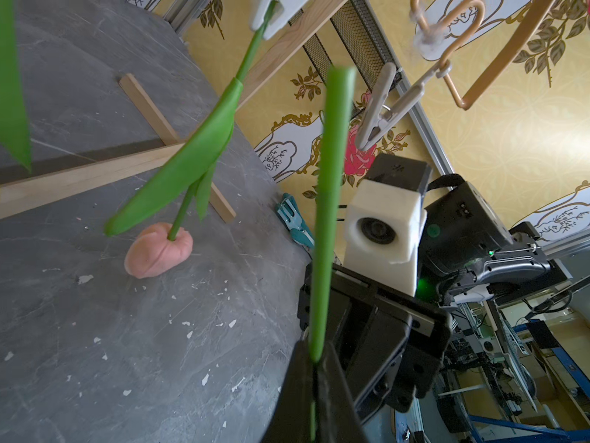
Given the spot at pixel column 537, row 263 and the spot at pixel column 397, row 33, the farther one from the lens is the spot at pixel column 397, row 33.
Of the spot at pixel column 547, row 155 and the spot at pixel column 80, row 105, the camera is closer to the spot at pixel column 80, row 105.
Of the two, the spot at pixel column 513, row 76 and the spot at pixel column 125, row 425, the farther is the spot at pixel column 513, row 76.
